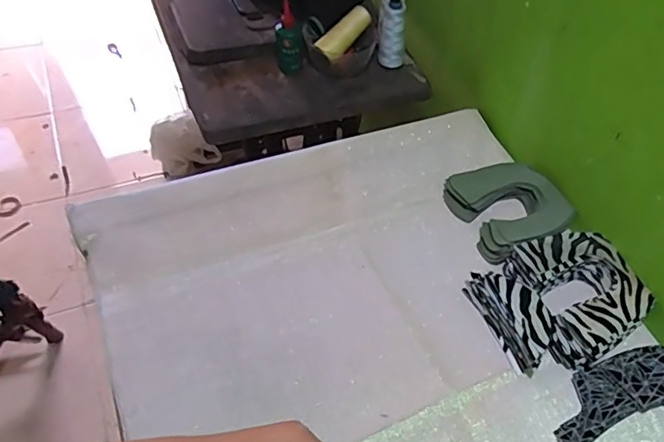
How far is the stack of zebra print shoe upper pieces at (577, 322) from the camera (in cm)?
67.2
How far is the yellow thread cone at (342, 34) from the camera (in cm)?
89.8
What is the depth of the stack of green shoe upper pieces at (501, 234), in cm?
75.8
